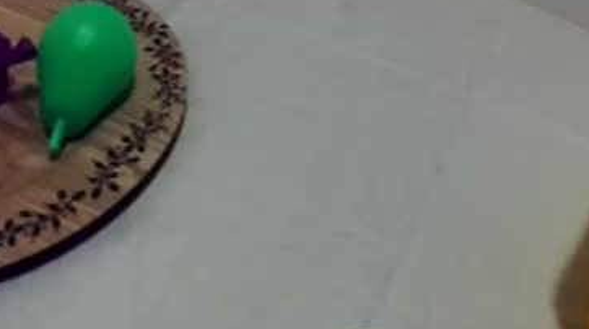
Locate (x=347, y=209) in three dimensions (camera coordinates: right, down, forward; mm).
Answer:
(30, 25, 354)

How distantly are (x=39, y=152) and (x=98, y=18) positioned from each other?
0.274 ft

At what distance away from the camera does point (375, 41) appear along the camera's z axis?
0.49 m

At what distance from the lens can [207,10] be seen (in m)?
0.48

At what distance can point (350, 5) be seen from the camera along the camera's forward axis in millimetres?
521

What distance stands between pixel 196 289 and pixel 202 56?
19.4 cm

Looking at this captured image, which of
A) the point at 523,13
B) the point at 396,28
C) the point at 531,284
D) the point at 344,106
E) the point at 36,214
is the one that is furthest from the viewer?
the point at 523,13

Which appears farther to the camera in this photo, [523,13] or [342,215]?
[523,13]

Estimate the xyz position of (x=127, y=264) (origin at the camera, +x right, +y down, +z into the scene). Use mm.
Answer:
(-83, 48, 304)

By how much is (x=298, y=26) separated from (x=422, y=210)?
194 millimetres

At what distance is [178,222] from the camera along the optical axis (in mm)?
328

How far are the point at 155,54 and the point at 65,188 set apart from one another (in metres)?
0.13

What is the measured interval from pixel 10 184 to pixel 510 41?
1.373ft

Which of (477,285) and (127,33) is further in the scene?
(127,33)

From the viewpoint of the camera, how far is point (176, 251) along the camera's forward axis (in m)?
0.32

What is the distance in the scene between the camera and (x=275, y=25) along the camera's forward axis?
18.91 inches

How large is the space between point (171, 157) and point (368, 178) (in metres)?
0.12

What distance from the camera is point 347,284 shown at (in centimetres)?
31.6

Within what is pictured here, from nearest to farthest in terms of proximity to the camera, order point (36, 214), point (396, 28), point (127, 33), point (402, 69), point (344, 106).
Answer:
point (36, 214) → point (127, 33) → point (344, 106) → point (402, 69) → point (396, 28)

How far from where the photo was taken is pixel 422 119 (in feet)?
1.39

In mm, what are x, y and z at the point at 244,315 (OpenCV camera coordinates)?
(-24, 71, 294)

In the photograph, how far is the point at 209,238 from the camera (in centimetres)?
32.4

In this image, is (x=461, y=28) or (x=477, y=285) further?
(x=461, y=28)
